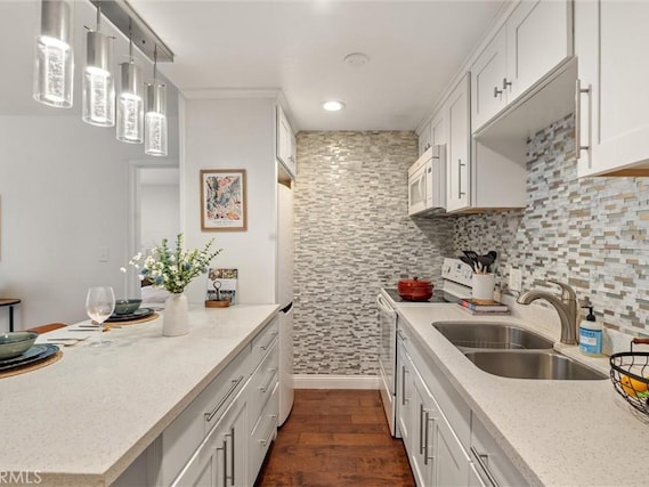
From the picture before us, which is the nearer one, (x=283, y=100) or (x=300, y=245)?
(x=283, y=100)

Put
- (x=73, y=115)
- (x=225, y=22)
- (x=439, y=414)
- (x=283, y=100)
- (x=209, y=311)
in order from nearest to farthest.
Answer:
1. (x=439, y=414)
2. (x=225, y=22)
3. (x=209, y=311)
4. (x=283, y=100)
5. (x=73, y=115)

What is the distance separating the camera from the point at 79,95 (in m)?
2.66

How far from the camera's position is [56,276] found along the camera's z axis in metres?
3.22

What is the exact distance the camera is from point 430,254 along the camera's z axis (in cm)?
318

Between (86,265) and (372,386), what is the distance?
110 inches

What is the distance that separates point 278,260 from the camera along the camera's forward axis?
98.3 inches

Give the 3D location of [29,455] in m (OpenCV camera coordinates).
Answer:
(-0.57, 0.41, 0.71)

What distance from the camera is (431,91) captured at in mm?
2353

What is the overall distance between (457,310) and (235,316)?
133 centimetres

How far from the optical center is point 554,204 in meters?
1.63

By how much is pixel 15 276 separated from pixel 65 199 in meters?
0.82

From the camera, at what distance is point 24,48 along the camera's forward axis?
2.02 meters

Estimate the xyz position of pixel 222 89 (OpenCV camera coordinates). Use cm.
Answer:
(-68, -103, 240)

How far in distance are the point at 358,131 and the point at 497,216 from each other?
1521 mm

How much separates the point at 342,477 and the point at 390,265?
1.73m

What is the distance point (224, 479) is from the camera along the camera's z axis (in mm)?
1325

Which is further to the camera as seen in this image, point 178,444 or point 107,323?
point 107,323

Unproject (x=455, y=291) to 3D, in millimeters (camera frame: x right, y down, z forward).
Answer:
(1030, 375, 2715)

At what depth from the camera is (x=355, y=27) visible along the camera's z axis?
1658 millimetres

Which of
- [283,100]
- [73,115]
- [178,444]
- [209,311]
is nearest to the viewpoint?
[178,444]

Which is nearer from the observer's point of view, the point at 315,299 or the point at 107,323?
the point at 107,323

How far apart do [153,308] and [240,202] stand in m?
0.87
